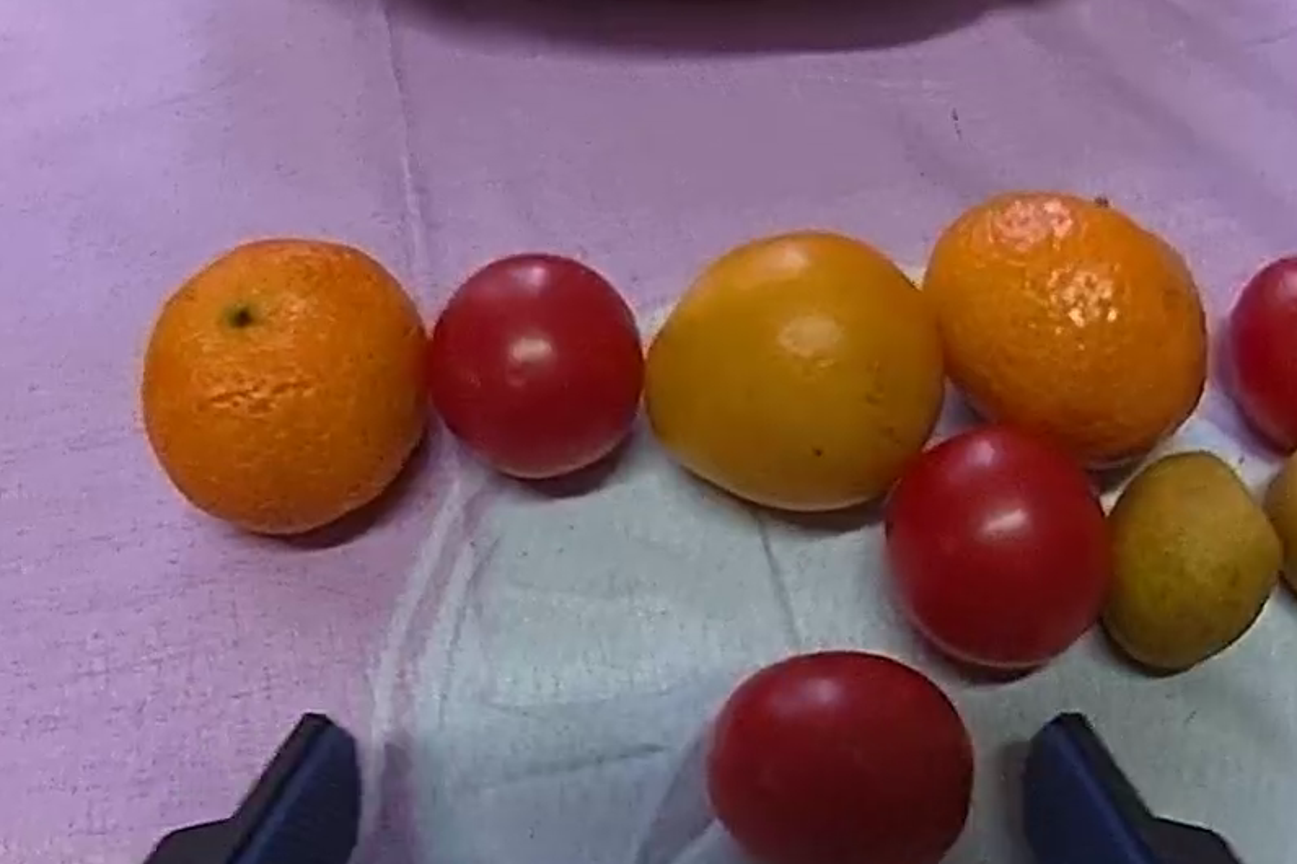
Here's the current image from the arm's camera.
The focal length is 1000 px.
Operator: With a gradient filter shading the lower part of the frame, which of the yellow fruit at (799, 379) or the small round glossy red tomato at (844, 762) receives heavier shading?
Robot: The small round glossy red tomato.
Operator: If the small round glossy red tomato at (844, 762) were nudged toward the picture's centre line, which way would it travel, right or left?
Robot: Left.
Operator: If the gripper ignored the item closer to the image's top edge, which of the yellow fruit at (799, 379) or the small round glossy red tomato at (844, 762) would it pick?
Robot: The small round glossy red tomato.
